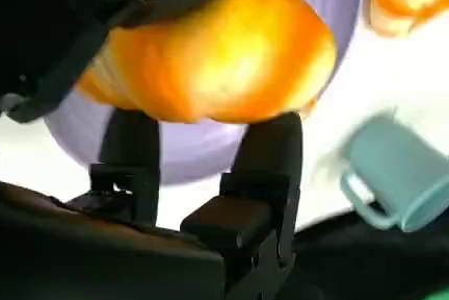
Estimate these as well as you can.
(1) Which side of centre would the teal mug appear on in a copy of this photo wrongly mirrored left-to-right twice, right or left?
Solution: right
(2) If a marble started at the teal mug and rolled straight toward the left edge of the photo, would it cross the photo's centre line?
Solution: yes
